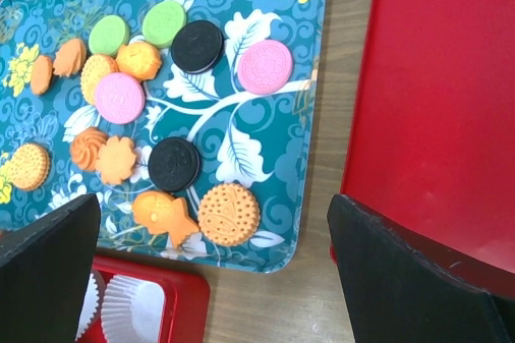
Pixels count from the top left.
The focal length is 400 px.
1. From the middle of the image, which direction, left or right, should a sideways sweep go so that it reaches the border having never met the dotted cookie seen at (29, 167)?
right
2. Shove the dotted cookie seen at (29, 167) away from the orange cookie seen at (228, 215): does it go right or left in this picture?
left
